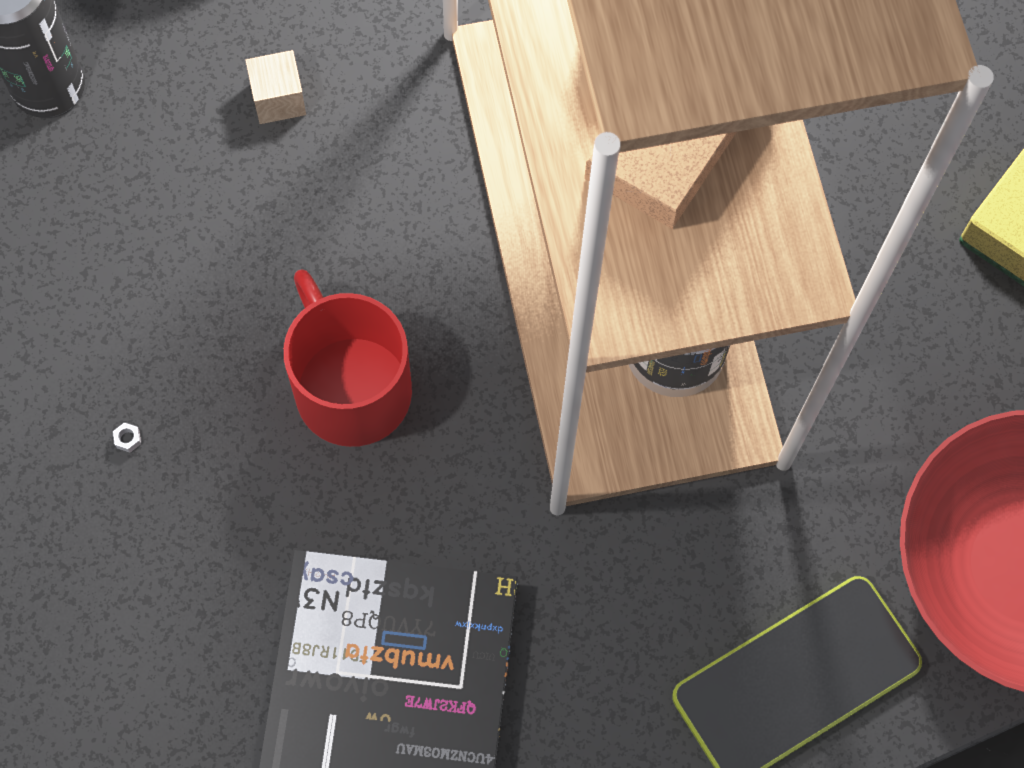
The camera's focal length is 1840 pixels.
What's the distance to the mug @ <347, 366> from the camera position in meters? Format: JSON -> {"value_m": 1.24}
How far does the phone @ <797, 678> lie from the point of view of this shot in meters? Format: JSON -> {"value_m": 1.17}
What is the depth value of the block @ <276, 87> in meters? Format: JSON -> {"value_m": 1.28}
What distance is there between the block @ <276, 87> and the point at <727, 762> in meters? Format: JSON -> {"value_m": 0.55}
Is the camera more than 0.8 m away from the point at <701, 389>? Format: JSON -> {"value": true}
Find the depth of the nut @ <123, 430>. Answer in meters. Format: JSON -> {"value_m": 1.22}
